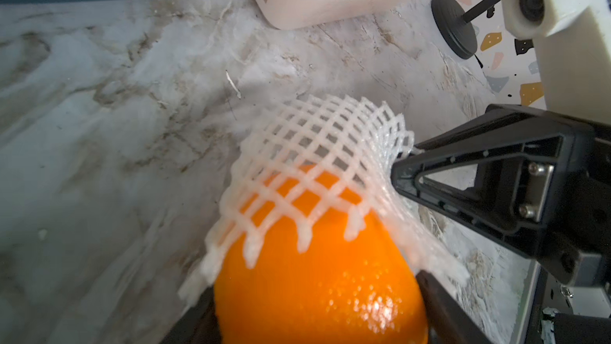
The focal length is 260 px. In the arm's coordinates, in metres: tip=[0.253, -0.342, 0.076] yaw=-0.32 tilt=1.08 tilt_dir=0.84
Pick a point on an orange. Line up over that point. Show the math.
Orange: at (331, 302)
Going straight down, the gripper lands at: (321, 285)
Error right in the image ≈ -0.017 m (measured in the arm's xy plane; from this camera angle, the point appears right of the landing spot)
Error up in the image ≈ -0.003 m
Image right, in the arm's axes = (cos(yaw), sin(yaw)) = (cos(-0.32), sin(-0.32)) = (0.949, -0.315)
Image up, in the arm's axes = (-sin(yaw), cos(yaw)) = (0.315, 0.949)
Move = error right × image right + error up × image up = -0.017 × (0.949, -0.315) + (-0.003) × (0.315, 0.949) = (-0.017, 0.003) m
Goal = tip + move = (0.253, -0.342) + (-0.017, 0.003) = (0.236, -0.339) m
Length of the move = √((-0.017)² + 0.003²) = 0.017 m
Lined up before the move (within 0.02 m)? 0.017 < 0.02, so yes
